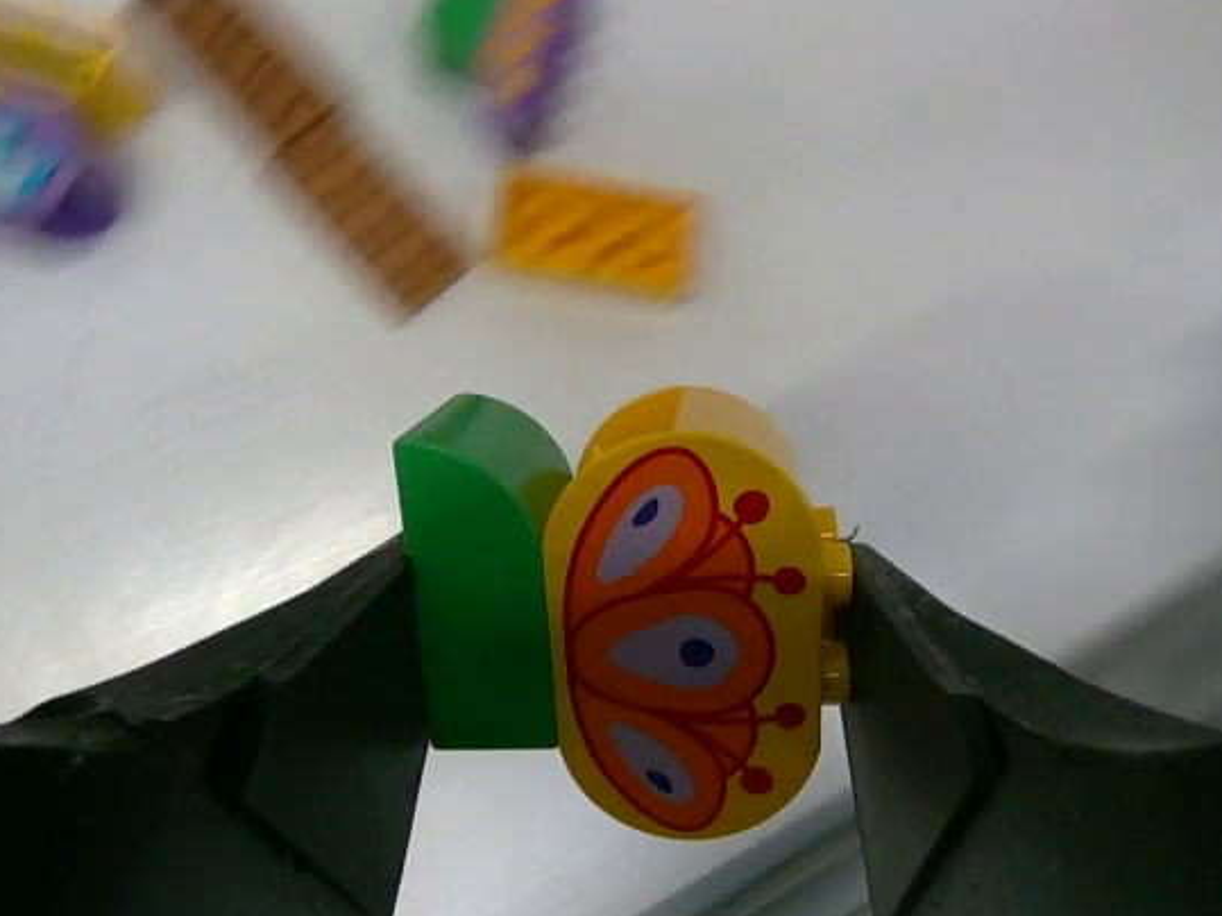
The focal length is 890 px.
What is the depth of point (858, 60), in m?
0.336
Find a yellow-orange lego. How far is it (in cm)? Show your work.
Location: (567, 227)
Edges: (500, 216), (694, 250)
Apparent size = √((694 − 500)² + (250 − 216)²) = 197 px
True size ≈ 6.3 cm
Distance from the camera = focal length × true size ÷ apparent size = 890 × 6.3 ÷ 197 = 28.5 cm
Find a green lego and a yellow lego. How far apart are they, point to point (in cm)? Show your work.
Green lego: pixel (481, 472), depth ≈ 12.0 cm
Yellow lego: pixel (692, 556), depth ≈ 12.1 cm
Gap in the image plane ≈ 3.1 cm
Depth gap = 12.1 − 12.0 = 0.1 cm
Distance = √(gap in the image plane² + depth gap²) = √(3.1² + 0.1²) = 3.1 cm
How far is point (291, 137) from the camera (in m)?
0.279
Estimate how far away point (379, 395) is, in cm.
28.6
